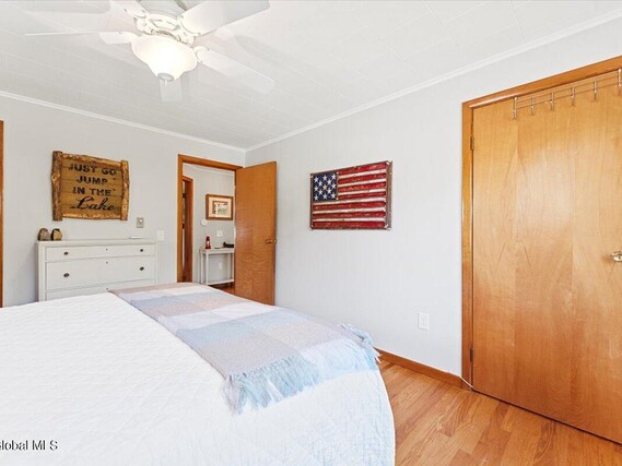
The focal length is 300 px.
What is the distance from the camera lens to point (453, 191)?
2.22 m

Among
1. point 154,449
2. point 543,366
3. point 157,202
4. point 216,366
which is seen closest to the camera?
point 154,449

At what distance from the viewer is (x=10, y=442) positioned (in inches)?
22.8

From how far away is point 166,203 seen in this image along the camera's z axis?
344cm

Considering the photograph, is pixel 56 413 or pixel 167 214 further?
pixel 167 214

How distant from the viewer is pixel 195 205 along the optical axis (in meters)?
5.36

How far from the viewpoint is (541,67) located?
188 centimetres

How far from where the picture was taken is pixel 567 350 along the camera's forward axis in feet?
5.84

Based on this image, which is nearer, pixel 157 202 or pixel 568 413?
pixel 568 413

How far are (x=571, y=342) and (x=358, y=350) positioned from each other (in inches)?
57.7

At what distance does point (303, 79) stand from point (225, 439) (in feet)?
7.48

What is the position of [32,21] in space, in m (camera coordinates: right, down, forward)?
(-1.55, -1.18, 1.60)

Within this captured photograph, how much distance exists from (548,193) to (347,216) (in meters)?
1.50

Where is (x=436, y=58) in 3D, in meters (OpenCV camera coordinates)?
(0.83, -1.16, 2.03)

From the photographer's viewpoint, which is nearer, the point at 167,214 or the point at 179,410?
the point at 179,410

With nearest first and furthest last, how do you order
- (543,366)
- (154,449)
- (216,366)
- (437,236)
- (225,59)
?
(154,449)
(216,366)
(225,59)
(543,366)
(437,236)

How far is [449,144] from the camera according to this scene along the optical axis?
7.36 ft

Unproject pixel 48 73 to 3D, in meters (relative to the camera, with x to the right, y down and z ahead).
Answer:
(-1.95, -1.18, 2.14)

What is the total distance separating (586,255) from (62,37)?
3272 mm

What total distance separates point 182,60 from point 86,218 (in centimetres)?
226

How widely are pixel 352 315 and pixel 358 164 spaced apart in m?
1.43

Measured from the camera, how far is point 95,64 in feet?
6.66

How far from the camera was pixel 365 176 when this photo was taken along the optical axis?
274cm
